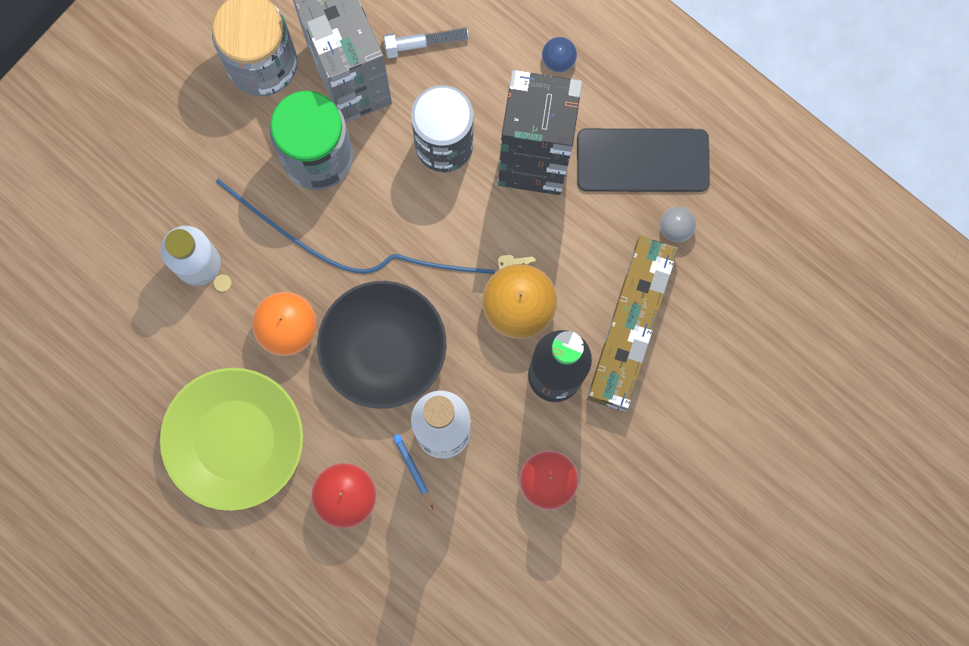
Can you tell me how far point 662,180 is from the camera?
1710 mm

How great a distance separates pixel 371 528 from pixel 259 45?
0.533m

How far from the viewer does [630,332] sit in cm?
165.4

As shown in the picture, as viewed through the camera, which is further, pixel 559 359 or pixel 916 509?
pixel 916 509

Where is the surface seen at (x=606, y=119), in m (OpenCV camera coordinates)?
(0.138, -0.232, 1.729)

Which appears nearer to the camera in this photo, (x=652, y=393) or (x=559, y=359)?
(x=559, y=359)

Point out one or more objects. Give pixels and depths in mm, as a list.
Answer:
- key (513, 261): 1699 mm

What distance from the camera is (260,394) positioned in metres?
1.666

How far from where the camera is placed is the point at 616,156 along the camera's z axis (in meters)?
1.714

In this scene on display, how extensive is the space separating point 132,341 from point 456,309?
0.362 meters

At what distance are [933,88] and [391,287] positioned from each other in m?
1.265

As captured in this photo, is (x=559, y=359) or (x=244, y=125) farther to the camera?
(x=244, y=125)

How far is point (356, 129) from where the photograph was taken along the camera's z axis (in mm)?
1725

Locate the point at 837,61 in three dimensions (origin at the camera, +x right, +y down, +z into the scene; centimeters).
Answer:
(59.0, -43.7, 253.7)

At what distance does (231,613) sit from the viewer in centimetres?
164.1

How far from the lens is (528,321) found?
1.625 m

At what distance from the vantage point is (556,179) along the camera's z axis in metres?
1.648

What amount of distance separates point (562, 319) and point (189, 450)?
0.435 m
